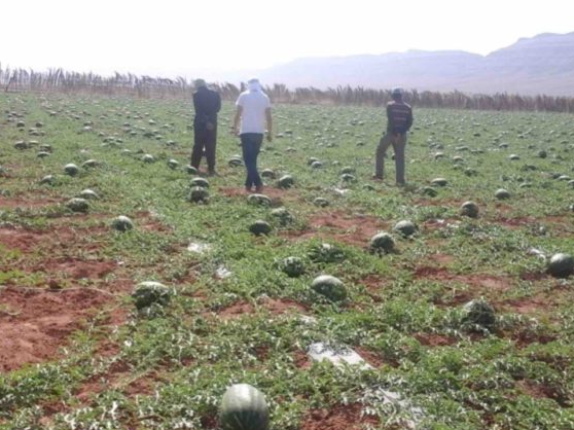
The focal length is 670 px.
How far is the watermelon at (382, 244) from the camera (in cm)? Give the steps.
Edge pixels: (369, 243), (395, 243)
Physical size ≈ 35.0 cm
Size in the image = 395 - 369 = 26 px
Depth = focal length · physical size / size in the image = 670 · 35.0 / 26 = 901.9 cm
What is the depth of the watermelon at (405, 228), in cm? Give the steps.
Edge pixels: (392, 227), (418, 227)
Physical size ≈ 37.7 cm
Size in the image = 418 - 392 = 26 px
Depth = focal length · physical size / size in the image = 670 · 37.7 / 26 = 971.5 cm
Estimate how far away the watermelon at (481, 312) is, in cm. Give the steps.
Edge pixels: (462, 314), (495, 314)
Physical size ≈ 31.8 cm
Size in the image = 495 - 462 = 33 px
Depth = focal length · physical size / size in the image = 670 · 31.8 / 33 = 645.6 cm
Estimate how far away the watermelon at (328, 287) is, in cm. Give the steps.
Edge pixels: (313, 278), (346, 296)
Physical size ≈ 39.3 cm
Size in the image = √((346 - 313)² + (296 - 278)²) = 38 px
Depth = focal length · physical size / size in the image = 670 · 39.3 / 38 = 692.9 cm
